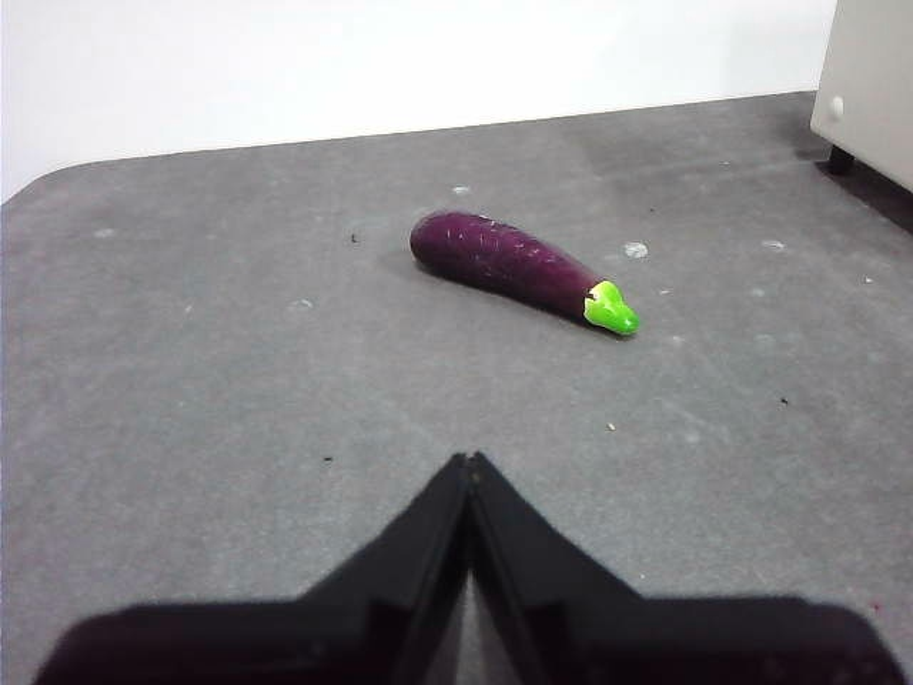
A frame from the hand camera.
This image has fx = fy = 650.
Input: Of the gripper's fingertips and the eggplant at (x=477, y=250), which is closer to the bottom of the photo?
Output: The gripper's fingertips
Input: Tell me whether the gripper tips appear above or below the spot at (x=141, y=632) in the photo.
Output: Above
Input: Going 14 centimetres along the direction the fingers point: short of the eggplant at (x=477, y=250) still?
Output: Yep
